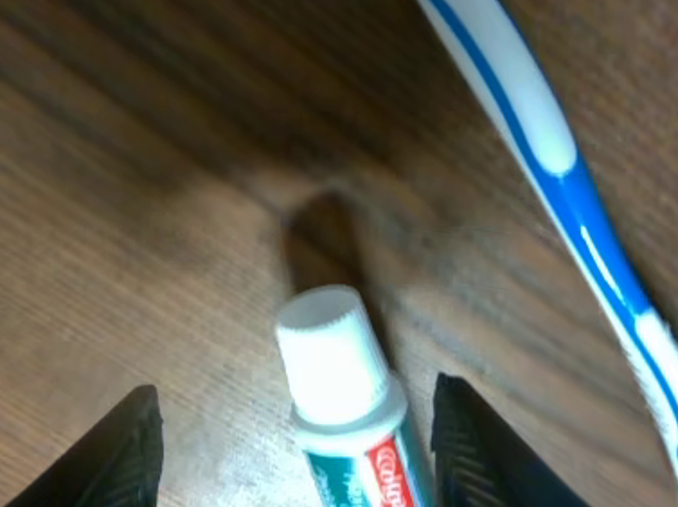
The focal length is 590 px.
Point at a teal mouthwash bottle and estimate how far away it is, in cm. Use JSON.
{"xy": [349, 403], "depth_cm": 10.0}
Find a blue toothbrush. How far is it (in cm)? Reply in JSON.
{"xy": [466, 15], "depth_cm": 9.7}
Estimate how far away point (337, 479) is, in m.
0.102
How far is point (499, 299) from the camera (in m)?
0.116
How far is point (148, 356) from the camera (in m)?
0.121
